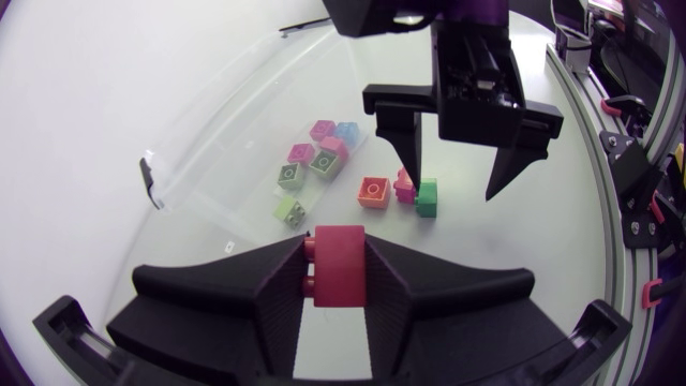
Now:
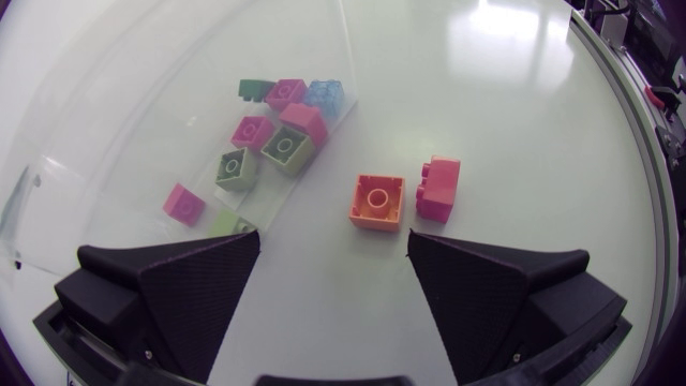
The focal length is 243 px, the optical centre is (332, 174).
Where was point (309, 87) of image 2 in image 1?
[337, 126]
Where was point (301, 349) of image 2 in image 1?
hidden
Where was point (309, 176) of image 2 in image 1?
[337, 180]
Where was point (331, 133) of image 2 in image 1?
[351, 155]
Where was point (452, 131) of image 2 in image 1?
[425, 152]
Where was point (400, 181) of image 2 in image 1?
[385, 180]
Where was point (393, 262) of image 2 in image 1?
[382, 225]
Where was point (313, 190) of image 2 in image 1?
[339, 187]
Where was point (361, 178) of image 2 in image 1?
[365, 178]
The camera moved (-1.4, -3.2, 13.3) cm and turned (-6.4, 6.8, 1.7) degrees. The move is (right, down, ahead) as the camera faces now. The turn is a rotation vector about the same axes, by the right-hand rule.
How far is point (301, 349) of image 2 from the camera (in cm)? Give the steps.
In image 1: hidden, so can't triangulate
Depth ≈ 13.4 cm
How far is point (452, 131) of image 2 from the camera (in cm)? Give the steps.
In image 1: (425, 152)
Lens distortion: too large to triangulate
Depth ≈ 18.4 cm
